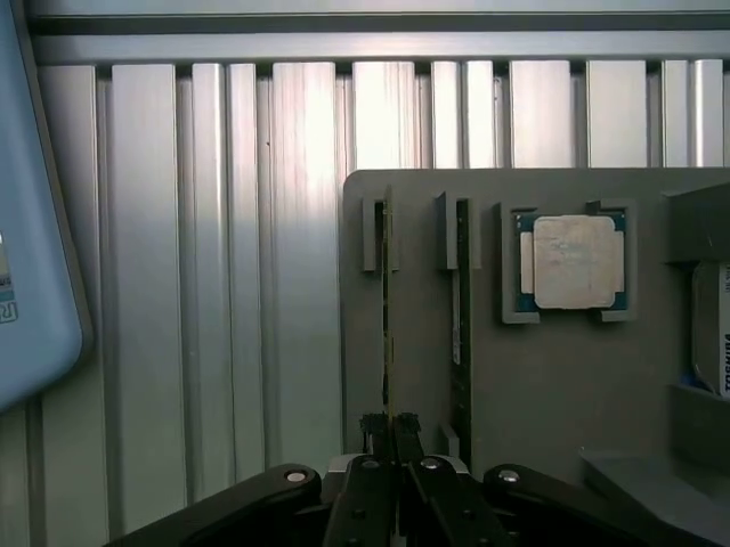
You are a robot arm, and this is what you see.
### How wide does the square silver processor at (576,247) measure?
42 millimetres.

